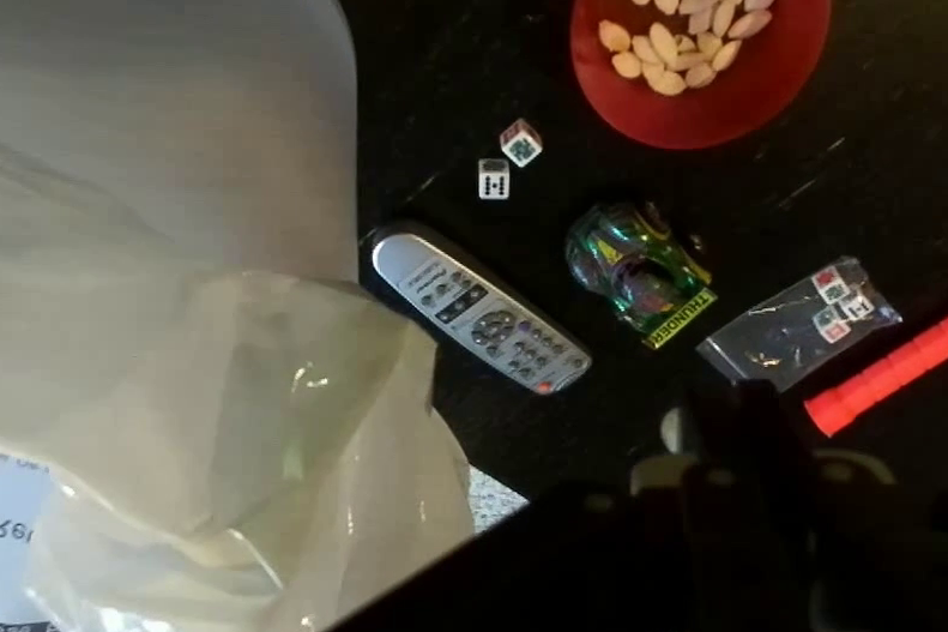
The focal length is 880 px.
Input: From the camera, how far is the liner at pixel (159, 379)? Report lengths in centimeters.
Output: 16
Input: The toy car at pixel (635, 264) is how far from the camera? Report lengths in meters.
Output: 0.49
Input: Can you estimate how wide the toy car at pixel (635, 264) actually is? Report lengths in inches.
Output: 2
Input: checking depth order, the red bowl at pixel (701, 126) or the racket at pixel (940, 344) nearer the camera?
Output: red bowl
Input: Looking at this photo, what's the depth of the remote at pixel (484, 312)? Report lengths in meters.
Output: 0.53
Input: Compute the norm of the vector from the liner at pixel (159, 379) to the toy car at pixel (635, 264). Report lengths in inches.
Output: 14
